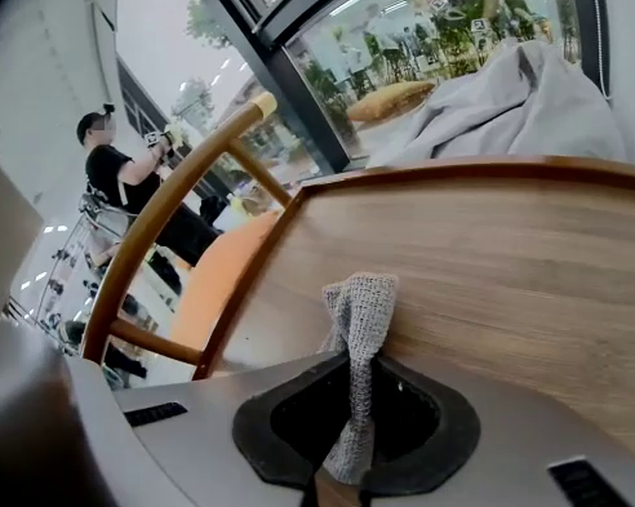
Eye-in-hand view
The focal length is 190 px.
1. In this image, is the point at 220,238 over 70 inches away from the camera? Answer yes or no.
No.
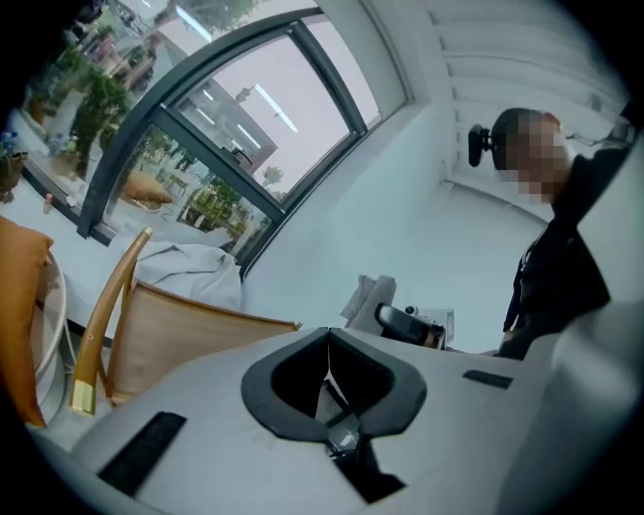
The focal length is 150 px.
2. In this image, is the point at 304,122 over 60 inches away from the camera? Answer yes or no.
No.
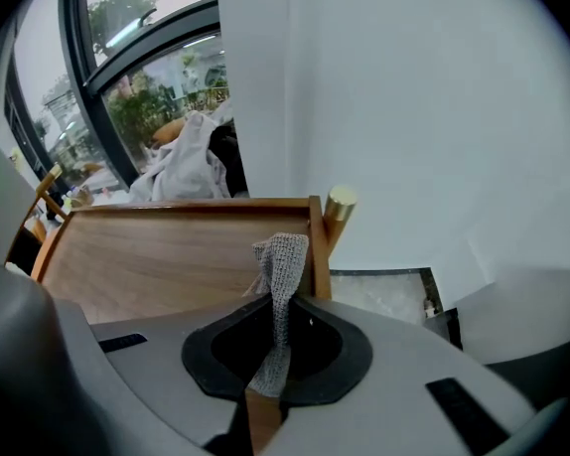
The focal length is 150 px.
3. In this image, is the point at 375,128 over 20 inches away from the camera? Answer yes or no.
No.
